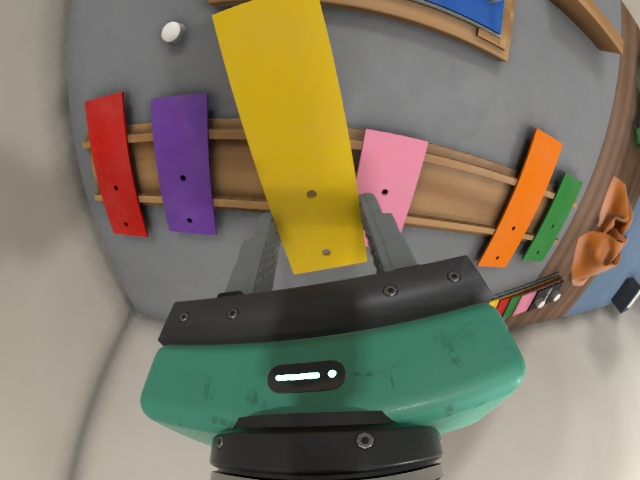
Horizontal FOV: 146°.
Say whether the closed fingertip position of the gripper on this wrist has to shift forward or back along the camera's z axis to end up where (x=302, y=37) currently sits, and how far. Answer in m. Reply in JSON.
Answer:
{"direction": "back", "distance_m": 0.068}

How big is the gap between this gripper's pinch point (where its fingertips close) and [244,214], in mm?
105

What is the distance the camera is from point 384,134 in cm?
18.2

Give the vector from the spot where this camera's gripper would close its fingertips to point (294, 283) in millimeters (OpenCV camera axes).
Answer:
(-29, 68, 131)

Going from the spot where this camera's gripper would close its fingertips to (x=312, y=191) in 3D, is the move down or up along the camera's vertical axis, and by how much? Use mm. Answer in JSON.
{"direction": "up", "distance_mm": 27}

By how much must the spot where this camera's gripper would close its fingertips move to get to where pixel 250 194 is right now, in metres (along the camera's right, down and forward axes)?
(-0.063, -0.026, 0.058)

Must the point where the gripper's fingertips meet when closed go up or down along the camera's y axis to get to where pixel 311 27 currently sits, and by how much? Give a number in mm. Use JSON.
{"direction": "up", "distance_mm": 89}

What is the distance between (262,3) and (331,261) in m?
0.168

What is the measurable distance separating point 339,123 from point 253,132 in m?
0.047

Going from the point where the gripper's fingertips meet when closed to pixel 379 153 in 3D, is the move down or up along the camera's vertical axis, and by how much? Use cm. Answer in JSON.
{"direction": "up", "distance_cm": 5.4}

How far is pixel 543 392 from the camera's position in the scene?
0.278m

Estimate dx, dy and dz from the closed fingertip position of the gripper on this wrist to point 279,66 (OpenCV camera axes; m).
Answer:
(-0.019, -0.072, -0.059)

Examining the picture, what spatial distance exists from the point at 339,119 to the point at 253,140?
48 millimetres

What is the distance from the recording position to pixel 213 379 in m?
0.056

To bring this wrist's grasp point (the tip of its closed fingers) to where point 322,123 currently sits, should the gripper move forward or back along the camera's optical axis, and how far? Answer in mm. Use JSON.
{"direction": "back", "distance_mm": 40}

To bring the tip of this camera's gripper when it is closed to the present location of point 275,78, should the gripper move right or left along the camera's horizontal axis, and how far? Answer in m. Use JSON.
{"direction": "left", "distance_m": 0.021}

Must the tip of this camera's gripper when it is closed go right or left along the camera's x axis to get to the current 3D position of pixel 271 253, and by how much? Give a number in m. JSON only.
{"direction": "left", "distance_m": 0.026}

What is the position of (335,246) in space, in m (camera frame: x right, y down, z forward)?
(0.011, 0.004, 0.171)

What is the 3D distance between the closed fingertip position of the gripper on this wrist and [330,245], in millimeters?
22

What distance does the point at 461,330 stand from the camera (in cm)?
5.3
